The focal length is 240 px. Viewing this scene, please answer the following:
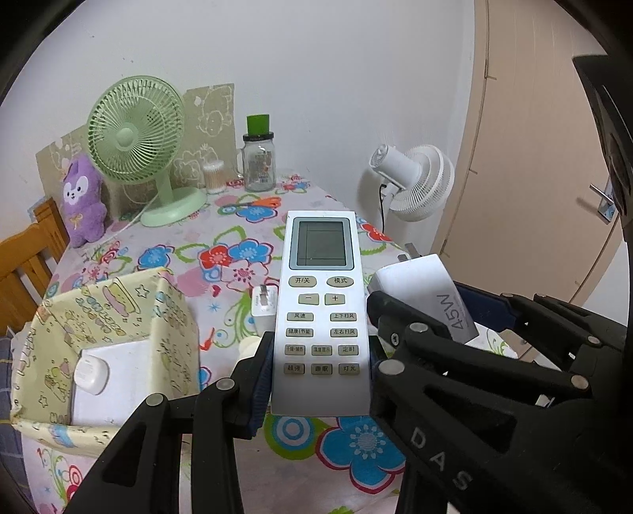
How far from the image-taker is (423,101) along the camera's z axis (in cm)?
72.9

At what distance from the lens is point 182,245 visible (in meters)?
0.38

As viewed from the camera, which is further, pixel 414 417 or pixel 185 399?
pixel 185 399

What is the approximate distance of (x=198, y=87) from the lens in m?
0.41

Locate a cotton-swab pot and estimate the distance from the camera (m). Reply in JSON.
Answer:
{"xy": [214, 178], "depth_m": 0.530}

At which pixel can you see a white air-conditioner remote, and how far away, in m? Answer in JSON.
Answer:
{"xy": [319, 301], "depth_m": 0.119}

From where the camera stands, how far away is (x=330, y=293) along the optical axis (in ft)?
0.40

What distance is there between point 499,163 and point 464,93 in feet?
1.26

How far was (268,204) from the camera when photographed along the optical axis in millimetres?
498

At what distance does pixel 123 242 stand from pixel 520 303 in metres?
0.60

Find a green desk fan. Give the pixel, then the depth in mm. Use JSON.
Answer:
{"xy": [137, 146], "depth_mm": 287}

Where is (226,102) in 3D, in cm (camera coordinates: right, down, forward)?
(-23.8, -45.1, 48.0)

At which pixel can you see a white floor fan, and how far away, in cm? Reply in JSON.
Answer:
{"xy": [415, 182], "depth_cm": 70.4}

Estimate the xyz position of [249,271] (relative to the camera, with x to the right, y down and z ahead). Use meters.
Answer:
(-0.099, -0.007, 0.340)

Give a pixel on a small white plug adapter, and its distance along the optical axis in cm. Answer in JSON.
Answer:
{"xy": [263, 310], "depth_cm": 23.2}

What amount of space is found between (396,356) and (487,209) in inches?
47.71

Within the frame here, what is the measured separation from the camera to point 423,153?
27.39 inches

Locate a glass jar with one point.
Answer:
(259, 162)

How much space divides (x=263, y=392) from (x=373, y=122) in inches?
34.88

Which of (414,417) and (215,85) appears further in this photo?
(215,85)

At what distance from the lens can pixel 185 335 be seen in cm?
20.0

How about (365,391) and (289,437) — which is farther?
(289,437)

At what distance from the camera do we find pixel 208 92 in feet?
1.43
